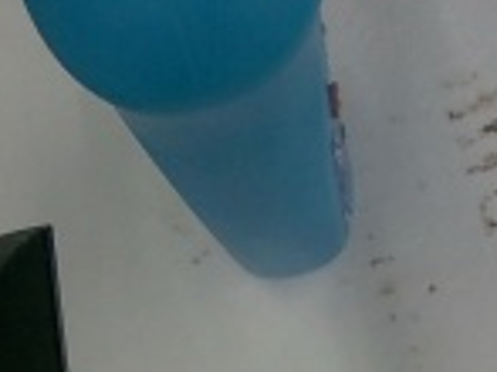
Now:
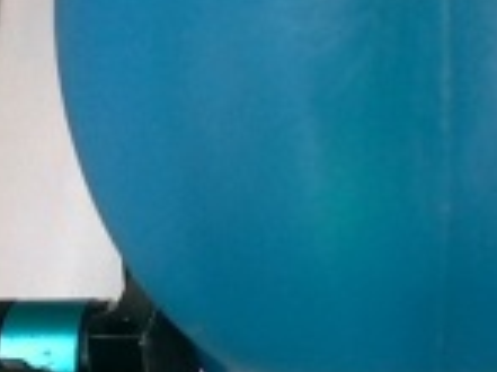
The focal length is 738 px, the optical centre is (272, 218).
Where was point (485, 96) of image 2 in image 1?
moved
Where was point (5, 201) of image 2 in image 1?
out of view
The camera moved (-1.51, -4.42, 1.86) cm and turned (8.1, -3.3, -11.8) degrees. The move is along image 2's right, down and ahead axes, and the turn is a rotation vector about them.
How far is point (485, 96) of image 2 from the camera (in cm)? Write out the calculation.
Match in image 1: it moved, so can't triangulate
Estimated depth ≈ 4.0 cm
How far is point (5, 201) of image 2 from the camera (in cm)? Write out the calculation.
Match in image 1: out of view, so can't triangulate
Estimated depth ≈ 30.4 cm
